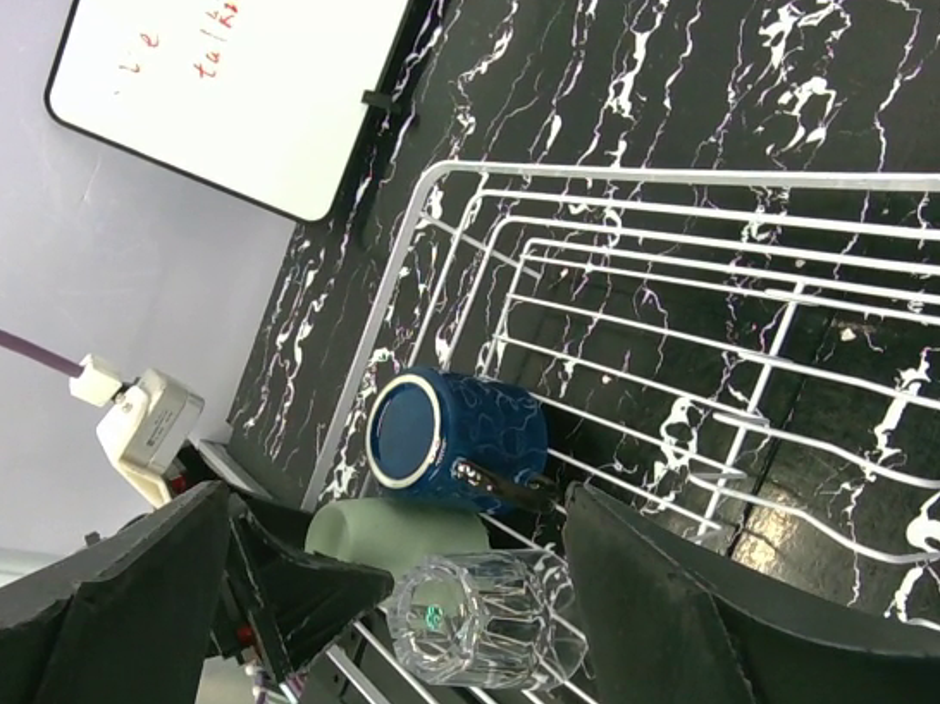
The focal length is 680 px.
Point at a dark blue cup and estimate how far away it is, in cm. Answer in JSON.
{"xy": [455, 439], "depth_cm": 38.3}
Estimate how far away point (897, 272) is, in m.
0.324
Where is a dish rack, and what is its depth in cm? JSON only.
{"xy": [570, 283], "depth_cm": 47.0}
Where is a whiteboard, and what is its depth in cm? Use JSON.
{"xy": [233, 86], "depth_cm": 65.7}
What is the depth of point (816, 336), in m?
0.345
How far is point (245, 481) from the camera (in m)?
0.738
